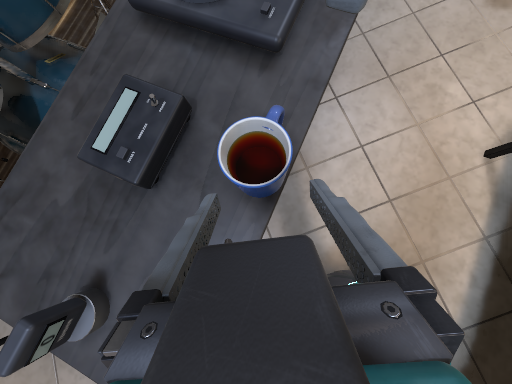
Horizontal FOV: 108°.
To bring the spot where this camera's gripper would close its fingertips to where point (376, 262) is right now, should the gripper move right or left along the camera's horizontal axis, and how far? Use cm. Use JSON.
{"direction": "right", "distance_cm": 4.1}

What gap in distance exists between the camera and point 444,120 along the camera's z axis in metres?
0.977

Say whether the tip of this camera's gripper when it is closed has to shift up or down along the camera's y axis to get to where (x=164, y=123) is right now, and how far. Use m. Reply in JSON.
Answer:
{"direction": "up", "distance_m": 0.101}

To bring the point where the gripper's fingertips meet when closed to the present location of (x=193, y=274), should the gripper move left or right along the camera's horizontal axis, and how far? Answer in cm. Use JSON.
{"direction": "left", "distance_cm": 2.1}

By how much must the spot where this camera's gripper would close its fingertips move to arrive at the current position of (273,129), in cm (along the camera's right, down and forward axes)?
(1.3, -7.3, 4.4)

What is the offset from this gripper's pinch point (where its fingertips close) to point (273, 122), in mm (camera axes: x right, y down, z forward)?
(12, -77, 33)

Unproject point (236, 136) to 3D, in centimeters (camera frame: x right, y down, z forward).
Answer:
(-2.3, -6.6, 22.5)

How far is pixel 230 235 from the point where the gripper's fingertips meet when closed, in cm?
13.6

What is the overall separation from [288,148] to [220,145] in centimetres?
7.3

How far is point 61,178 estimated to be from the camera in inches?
12.59

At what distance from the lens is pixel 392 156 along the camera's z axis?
97.0 cm

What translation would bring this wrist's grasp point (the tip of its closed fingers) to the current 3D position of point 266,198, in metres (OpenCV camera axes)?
(0.009, 0.007, 0.117)

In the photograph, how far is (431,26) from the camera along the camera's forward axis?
1.067m

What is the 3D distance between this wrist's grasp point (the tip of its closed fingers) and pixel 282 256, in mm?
126

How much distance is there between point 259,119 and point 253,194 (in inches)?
3.65

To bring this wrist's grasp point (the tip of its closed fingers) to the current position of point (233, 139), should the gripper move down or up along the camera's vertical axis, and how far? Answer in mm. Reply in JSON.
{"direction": "up", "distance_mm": 65}

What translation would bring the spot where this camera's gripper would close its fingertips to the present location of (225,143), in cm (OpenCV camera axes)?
(-4.1, -5.7, 4.4)

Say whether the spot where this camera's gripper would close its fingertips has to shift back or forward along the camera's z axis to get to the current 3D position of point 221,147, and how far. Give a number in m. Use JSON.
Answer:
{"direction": "forward", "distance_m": 0.035}

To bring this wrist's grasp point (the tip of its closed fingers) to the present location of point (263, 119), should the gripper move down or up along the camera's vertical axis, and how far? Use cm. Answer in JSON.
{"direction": "up", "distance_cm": 8.1}

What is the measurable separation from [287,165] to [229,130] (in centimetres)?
7.4
